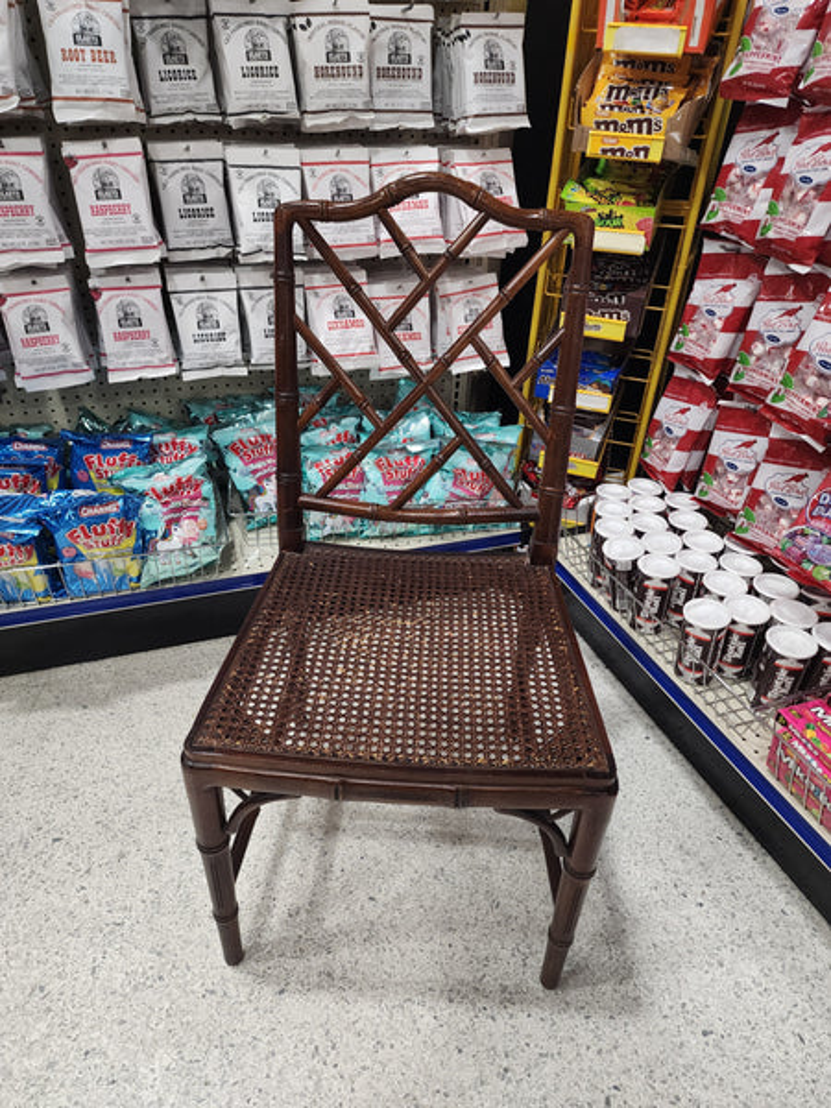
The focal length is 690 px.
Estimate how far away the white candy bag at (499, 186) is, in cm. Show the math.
Edges: (486, 149), (486, 257)
Physical size ≈ 29.2 cm
Apparent size = 257 - 149 = 108 px
Distance = focal length * physical size / apparent size = 690 * 29.2 / 108 = 186.6 cm
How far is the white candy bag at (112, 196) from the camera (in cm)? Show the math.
Edges: (100, 139), (127, 266)
Physical size ≈ 29.8 cm
Apparent size = sqrt((127 - 100)^2 + (266 - 139)^2) = 130 px
Distance = focal length * physical size / apparent size = 690 * 29.8 / 130 = 158.2 cm
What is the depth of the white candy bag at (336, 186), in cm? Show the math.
Edges: (334, 147), (345, 261)
Physical size ≈ 29.0 cm
Apparent size = sqrt((345 - 334)^2 + (261 - 147)^2) = 115 px
Distance = focal length * physical size / apparent size = 690 * 29.0 / 115 = 174.0 cm
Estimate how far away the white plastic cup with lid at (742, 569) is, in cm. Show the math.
Edges: (722, 553), (757, 575)
Physical size ≈ 10.1 cm
Apparent size = sqrt((757 - 722)^2 + (575 - 553)^2) = 41 px
Distance = focal length * physical size / apparent size = 690 * 10.1 / 41 = 170.0 cm
